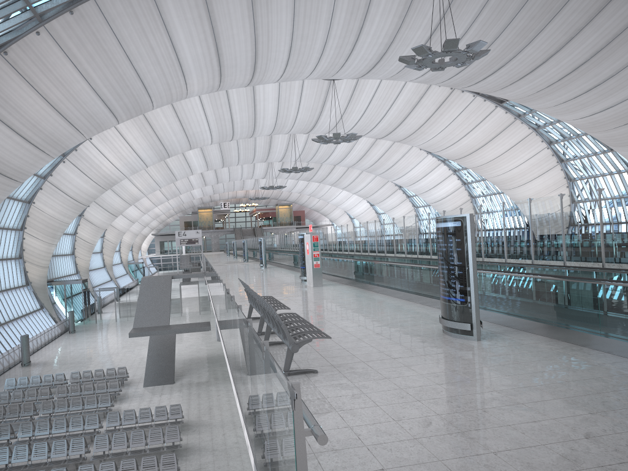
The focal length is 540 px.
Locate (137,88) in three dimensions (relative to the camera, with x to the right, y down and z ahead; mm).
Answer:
(-9123, -7605, 28042)

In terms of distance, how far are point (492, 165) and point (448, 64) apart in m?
31.1

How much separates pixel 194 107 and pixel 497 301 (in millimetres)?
37456

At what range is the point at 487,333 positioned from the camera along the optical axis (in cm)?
851

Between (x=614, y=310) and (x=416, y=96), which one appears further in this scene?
(x=416, y=96)

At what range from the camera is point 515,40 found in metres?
30.6

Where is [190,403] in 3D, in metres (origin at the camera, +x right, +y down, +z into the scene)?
(-5.22, 7.08, 22.95)

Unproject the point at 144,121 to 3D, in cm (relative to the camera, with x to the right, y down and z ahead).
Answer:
(-1314, -881, 4213)

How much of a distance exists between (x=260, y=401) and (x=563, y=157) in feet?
173

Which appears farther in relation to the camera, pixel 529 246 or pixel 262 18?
pixel 262 18

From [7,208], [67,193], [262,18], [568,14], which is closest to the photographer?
[262,18]

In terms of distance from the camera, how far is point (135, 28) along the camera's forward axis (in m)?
24.6

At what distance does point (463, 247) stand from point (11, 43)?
870 inches

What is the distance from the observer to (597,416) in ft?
15.1

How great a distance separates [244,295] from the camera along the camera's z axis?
16.9 m

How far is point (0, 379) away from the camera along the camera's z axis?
2951 centimetres

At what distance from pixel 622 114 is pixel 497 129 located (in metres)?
14.5

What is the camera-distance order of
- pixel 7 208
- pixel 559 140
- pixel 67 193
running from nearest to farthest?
pixel 7 208
pixel 67 193
pixel 559 140

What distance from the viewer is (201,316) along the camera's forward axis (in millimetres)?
50536

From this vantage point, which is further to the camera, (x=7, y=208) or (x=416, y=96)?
(x=416, y=96)

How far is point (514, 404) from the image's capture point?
5048 millimetres

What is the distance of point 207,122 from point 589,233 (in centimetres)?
3929

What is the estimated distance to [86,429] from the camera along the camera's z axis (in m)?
19.0
